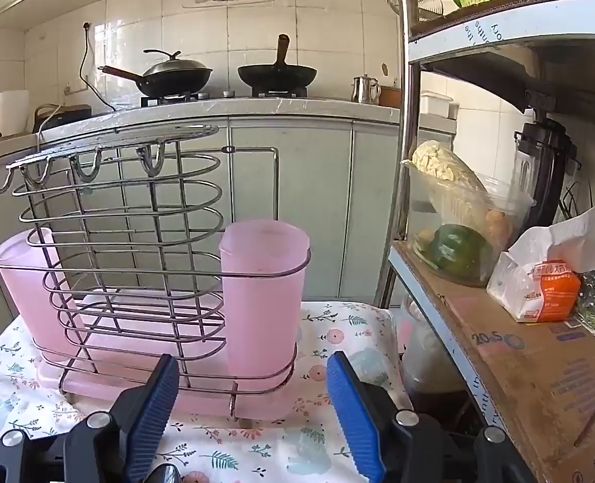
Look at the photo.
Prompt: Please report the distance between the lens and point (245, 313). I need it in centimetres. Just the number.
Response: 19.7

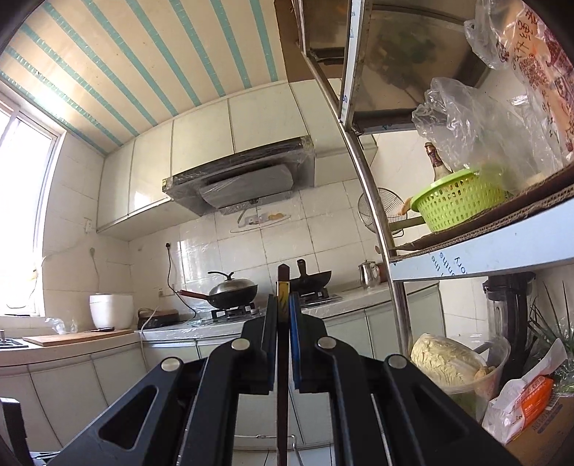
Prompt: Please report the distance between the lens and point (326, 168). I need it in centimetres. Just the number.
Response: 136.4

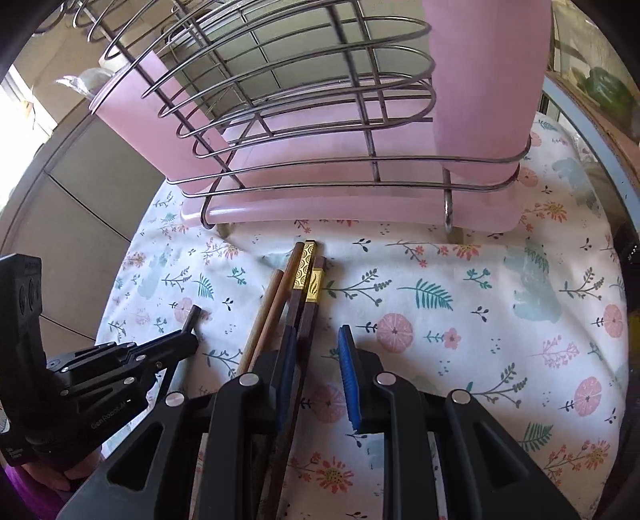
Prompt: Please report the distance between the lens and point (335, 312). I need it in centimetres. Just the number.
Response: 14.1

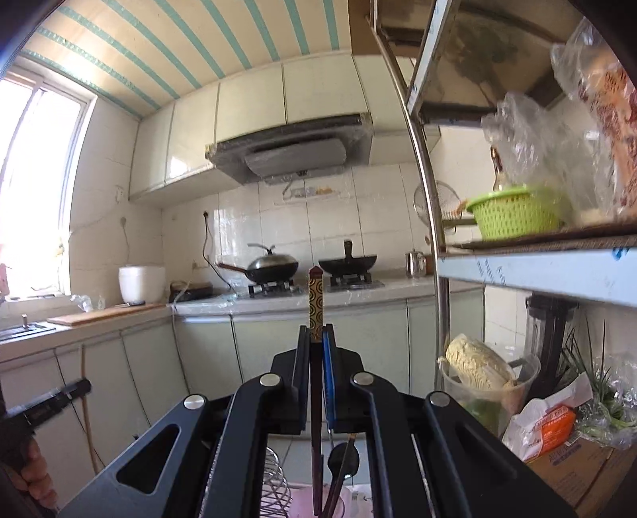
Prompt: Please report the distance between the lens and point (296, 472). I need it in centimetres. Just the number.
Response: 82.3

